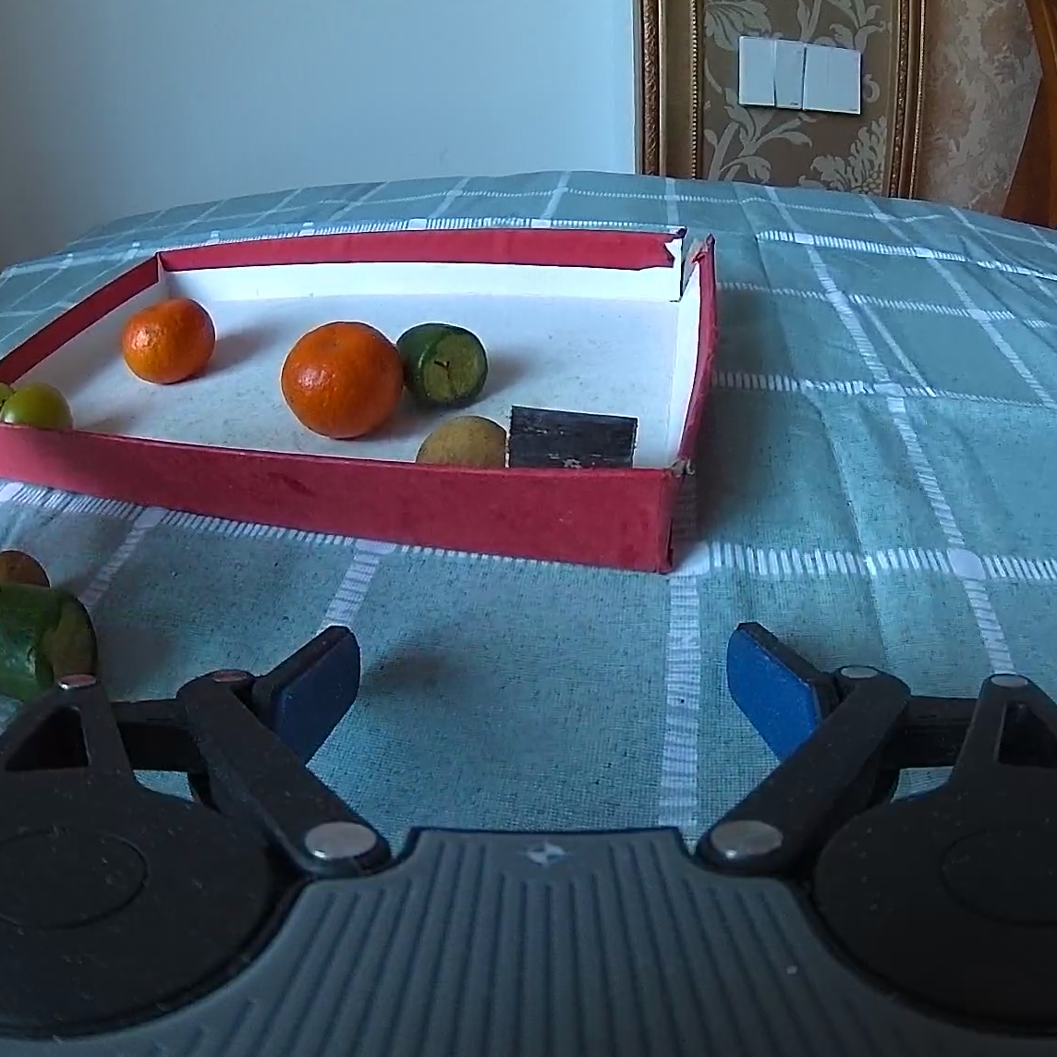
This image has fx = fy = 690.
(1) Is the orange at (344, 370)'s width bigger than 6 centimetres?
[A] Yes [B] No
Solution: [B] No
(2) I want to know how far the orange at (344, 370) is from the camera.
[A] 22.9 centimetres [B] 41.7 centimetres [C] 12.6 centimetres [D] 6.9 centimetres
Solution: [A] 22.9 centimetres
